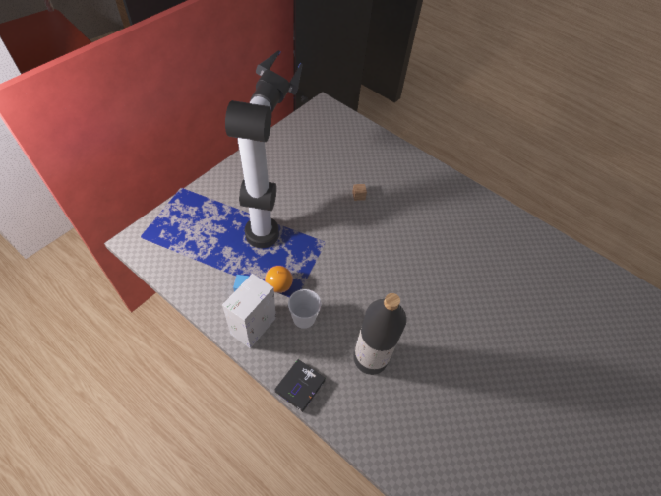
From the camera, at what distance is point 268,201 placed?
3.779 ft

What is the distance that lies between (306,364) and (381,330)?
0.869 feet

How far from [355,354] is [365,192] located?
532mm

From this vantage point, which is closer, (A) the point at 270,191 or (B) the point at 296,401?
(B) the point at 296,401

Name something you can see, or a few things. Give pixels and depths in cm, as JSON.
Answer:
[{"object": "cup", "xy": [304, 307], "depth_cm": 120.0}, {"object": "box", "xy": [250, 310], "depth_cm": 101.6}, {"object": "bottle", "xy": [380, 334], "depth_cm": 92.7}]

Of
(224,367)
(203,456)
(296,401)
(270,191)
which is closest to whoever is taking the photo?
(296,401)

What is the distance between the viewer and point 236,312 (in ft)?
3.319

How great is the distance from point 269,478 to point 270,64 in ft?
4.340

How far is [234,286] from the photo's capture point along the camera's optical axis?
1187mm

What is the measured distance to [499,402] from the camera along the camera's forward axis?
1.101 metres

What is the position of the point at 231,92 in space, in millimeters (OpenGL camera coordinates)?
(-343, 540, -1575)

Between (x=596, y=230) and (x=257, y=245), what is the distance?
1829 mm

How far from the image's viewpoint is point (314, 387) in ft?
3.504

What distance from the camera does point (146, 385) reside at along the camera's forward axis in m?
1.689

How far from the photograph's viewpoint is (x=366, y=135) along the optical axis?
1.613 m

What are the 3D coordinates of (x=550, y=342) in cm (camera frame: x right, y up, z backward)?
(58.7, -25.4, -120.0)

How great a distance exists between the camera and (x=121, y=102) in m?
1.256

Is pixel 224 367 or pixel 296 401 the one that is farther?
pixel 224 367
